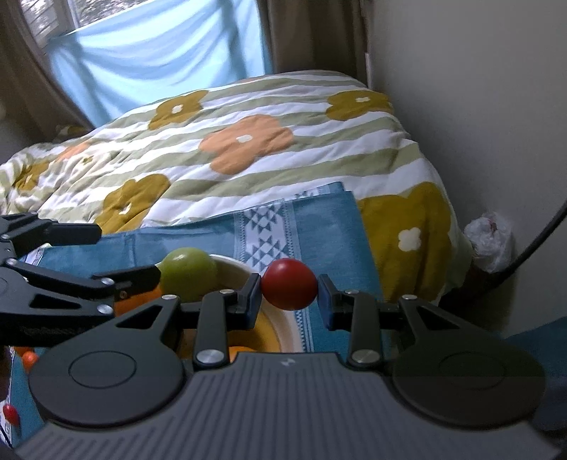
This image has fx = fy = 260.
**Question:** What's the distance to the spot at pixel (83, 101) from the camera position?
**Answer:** The estimated depth of the spot at pixel (83, 101) from the camera is 1.183 m.

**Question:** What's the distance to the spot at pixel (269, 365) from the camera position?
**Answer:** The estimated depth of the spot at pixel (269, 365) from the camera is 0.054 m.

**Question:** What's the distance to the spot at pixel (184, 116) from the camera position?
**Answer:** The estimated depth of the spot at pixel (184, 116) from the camera is 0.939 m.

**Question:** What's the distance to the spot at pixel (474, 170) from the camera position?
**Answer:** The estimated depth of the spot at pixel (474, 170) from the camera is 0.609 m.

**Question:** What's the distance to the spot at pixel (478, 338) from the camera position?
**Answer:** The estimated depth of the spot at pixel (478, 338) from the camera is 0.054 m.

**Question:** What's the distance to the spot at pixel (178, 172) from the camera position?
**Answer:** The estimated depth of the spot at pixel (178, 172) from the camera is 0.706 m.

